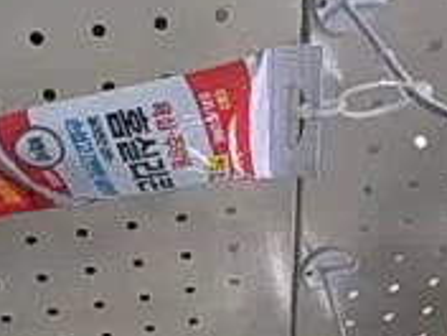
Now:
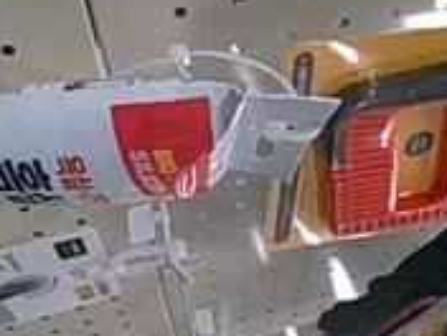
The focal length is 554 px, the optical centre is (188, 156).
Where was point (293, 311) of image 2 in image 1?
out of view
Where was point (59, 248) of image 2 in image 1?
out of view
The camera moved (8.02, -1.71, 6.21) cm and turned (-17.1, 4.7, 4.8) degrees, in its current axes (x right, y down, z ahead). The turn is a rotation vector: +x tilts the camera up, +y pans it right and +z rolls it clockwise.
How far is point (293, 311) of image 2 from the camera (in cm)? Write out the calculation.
Match in image 1: out of view, so can't triangulate
Depth ≈ 57.7 cm
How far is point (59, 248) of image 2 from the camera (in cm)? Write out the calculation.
Match in image 1: out of view, so can't triangulate
Depth ≈ 23.0 cm
